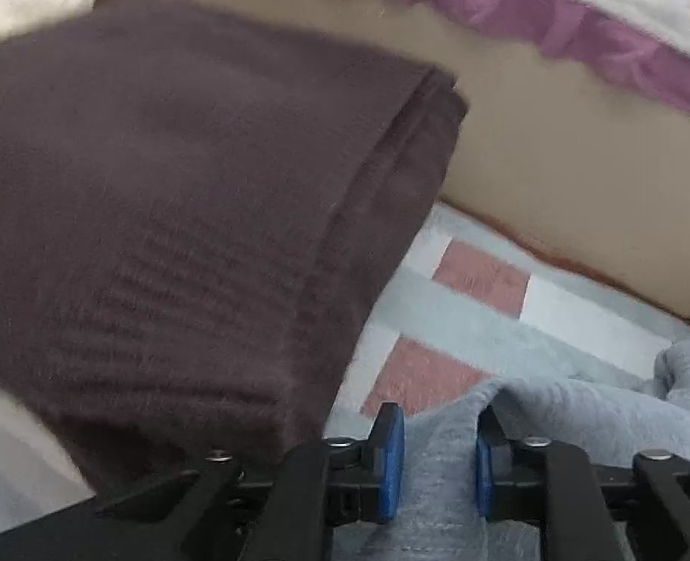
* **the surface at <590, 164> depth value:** 40.8 centimeters
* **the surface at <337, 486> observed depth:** 9.6 centimeters
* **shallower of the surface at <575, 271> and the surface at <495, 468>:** The surface at <495, 468>
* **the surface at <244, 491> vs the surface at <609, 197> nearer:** The surface at <244, 491>
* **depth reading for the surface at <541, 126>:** 41.2 centimeters
